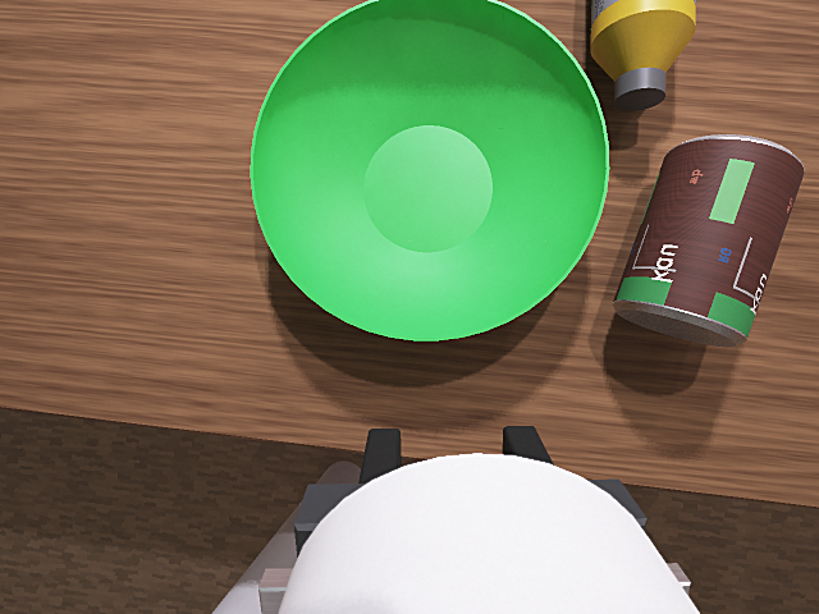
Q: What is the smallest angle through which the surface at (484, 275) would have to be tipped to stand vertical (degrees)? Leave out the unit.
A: 57
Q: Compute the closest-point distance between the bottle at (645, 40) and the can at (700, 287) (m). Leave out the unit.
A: 0.033
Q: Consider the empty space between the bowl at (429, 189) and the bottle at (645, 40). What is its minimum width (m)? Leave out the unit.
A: 0.028
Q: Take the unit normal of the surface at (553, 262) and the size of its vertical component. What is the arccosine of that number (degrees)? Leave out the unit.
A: 53
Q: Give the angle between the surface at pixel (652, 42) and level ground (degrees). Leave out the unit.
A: 35
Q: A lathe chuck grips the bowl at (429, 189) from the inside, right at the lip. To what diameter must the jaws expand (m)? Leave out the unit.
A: 0.214
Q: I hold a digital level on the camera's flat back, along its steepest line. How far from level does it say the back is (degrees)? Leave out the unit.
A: 5
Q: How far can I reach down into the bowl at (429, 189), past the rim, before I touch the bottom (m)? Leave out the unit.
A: 0.053
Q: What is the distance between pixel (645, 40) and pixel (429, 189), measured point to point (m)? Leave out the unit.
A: 0.159
